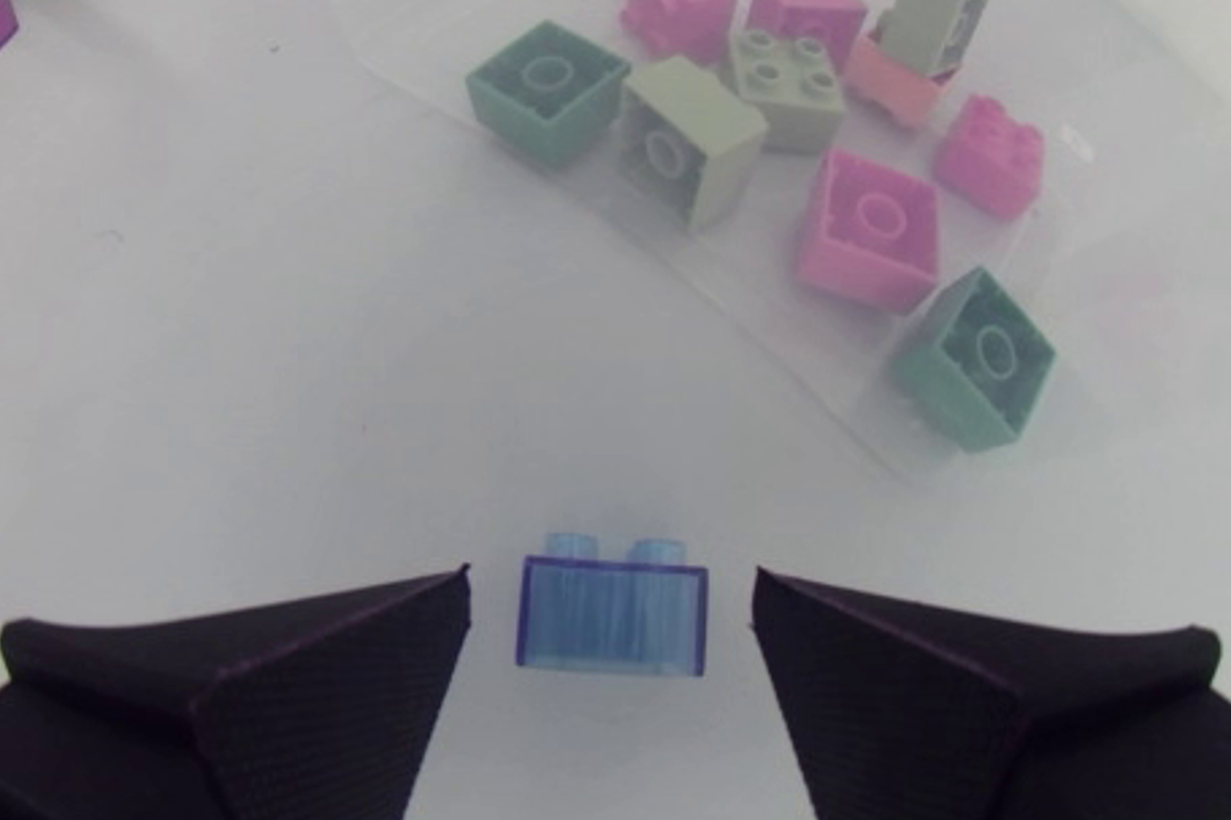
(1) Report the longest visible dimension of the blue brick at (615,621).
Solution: I'd say 1.2 inches.
